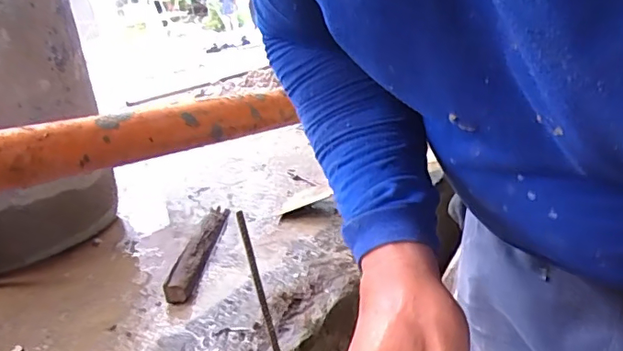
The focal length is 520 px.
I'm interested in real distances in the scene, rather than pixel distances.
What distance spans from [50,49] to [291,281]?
2.595 feet

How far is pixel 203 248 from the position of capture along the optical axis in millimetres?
1131

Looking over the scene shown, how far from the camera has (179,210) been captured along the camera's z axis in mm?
1521

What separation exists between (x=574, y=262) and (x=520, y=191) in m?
0.066

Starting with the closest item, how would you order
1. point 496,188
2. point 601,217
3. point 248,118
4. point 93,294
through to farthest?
point 601,217 → point 496,188 → point 248,118 → point 93,294

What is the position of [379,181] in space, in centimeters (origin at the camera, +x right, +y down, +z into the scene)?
(4.6, 0.4, 35.7)

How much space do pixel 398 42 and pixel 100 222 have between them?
1262mm

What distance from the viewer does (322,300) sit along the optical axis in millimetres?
939

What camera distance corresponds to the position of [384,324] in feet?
1.000

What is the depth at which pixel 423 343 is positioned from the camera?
291mm

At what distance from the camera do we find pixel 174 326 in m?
0.911

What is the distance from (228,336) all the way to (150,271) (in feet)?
1.087

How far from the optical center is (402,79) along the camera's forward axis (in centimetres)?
28.7

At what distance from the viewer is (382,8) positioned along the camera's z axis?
25.2 centimetres

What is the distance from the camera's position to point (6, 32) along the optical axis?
1.120 meters

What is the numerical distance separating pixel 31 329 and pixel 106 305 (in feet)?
0.449

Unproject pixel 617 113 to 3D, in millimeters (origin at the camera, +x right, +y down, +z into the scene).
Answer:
(107, -22, 182)

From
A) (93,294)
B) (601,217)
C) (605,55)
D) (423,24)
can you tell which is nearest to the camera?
(605,55)

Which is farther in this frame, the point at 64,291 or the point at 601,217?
the point at 64,291

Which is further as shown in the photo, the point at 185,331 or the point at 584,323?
the point at 185,331

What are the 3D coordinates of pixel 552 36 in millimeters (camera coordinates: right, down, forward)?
(81, -47, 175)

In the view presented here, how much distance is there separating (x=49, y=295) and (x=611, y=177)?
1.111 m

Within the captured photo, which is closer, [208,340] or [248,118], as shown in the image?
[208,340]
